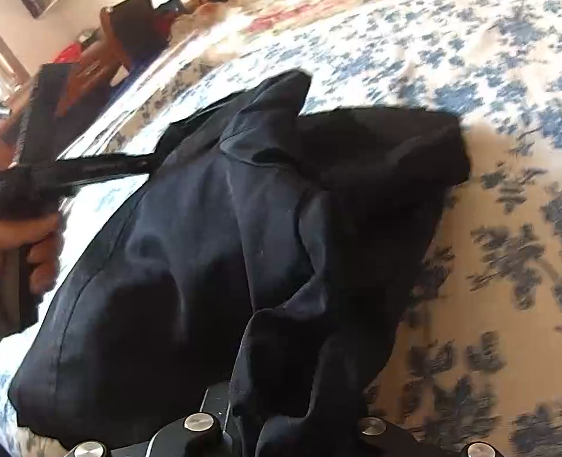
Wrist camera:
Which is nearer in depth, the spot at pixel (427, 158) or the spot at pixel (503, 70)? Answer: The spot at pixel (427, 158).
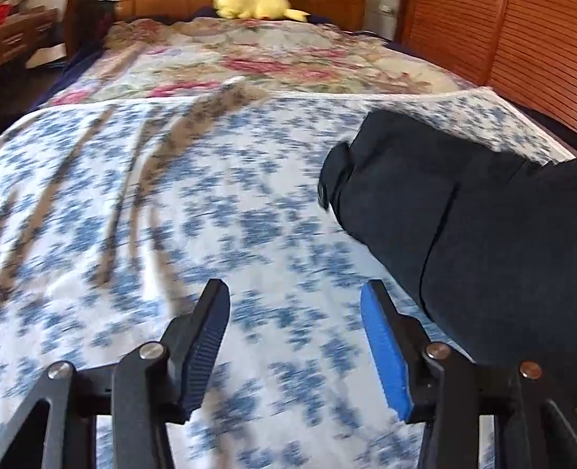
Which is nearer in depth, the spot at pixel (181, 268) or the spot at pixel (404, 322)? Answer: The spot at pixel (404, 322).
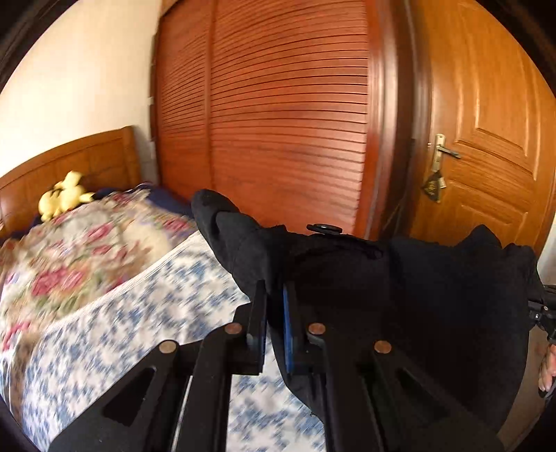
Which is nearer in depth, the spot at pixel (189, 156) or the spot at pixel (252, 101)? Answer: The spot at pixel (252, 101).
